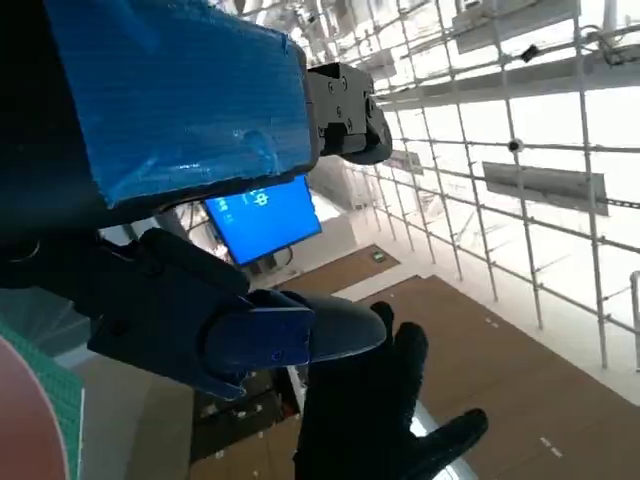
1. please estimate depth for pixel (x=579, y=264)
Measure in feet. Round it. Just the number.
9
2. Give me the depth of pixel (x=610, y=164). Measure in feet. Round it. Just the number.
7
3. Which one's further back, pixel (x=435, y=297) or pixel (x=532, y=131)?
pixel (x=435, y=297)
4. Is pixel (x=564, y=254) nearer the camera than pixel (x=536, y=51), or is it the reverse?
pixel (x=536, y=51)
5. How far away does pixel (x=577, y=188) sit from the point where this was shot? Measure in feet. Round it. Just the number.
8
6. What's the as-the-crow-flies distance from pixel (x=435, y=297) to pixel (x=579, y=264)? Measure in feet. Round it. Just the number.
4
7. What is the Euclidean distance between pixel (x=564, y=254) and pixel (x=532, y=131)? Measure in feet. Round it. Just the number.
3
